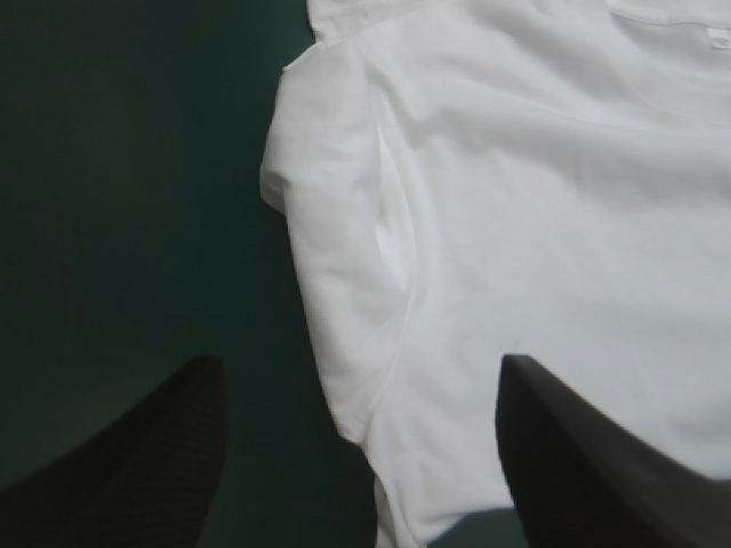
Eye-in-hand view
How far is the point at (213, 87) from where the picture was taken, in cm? About 34.7 centimetres
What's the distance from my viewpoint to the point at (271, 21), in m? About 0.358 metres
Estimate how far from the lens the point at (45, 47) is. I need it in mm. About 354 millimetres
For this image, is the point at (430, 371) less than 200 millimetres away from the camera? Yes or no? No
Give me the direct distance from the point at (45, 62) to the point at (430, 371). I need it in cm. About 29.8 centimetres
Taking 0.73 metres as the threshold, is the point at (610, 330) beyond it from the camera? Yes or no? No
